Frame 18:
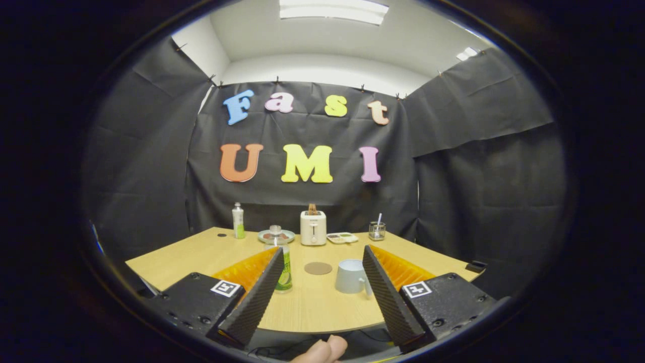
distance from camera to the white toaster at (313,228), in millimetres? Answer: 742 millimetres
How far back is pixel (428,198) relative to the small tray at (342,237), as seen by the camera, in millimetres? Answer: 229 millimetres
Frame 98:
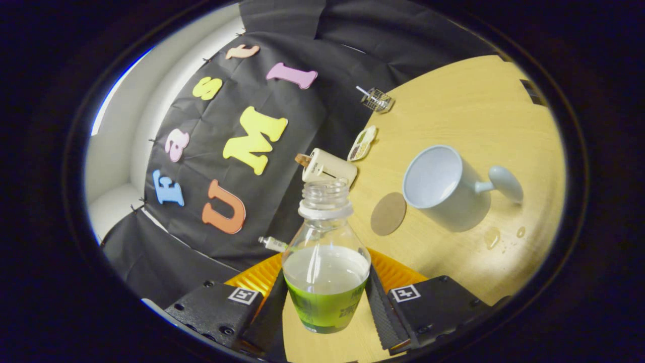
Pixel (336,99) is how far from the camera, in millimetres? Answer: 730 millimetres
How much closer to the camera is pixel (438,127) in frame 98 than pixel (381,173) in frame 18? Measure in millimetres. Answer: 876 millimetres
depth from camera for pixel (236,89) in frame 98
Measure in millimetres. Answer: 666 millimetres
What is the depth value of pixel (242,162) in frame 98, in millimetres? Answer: 769 millimetres
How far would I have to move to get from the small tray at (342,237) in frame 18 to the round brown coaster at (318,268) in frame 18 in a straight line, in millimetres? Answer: 369 millimetres
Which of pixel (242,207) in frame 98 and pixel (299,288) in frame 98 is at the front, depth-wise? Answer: Pixel (299,288) in frame 98
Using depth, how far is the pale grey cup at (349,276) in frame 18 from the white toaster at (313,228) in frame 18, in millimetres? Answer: 425 millimetres
